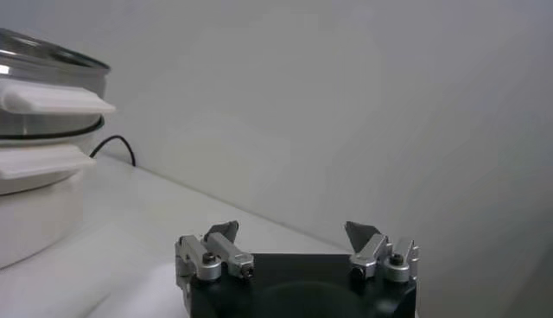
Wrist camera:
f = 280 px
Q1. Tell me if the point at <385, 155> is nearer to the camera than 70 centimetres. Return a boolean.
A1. True

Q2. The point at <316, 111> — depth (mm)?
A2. Around 548 millimetres.

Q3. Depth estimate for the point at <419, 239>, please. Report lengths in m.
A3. It's roughly 0.555 metres from the lens.

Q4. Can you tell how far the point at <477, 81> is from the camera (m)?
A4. Its depth is about 0.483 metres.

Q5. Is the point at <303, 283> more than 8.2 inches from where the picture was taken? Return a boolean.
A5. False

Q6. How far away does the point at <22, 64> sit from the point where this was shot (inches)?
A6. Close to 9.1 inches.

